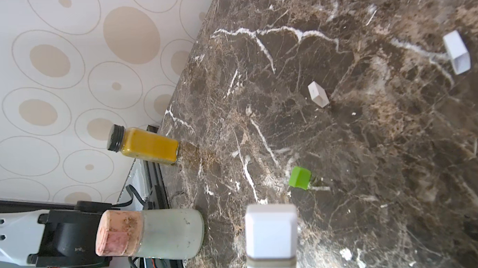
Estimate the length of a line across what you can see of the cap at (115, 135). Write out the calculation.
Real size ≈ 3.9 cm
Endpoints: (112, 150), (118, 125)
Apparent size = √((118 − 112)² + (150 − 125)²) = 26 px
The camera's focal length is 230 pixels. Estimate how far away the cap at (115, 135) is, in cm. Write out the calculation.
Distance = focal length × real size / apparent size = 230 × 3.9 / 26 = 34.5 cm
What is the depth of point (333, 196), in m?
0.193
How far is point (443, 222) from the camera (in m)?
0.138
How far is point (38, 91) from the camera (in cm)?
47.2
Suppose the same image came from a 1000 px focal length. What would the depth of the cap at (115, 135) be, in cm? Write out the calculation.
Distance = focal length × real size / apparent size = 1000 × 3.9 / 26 = 150.0 cm
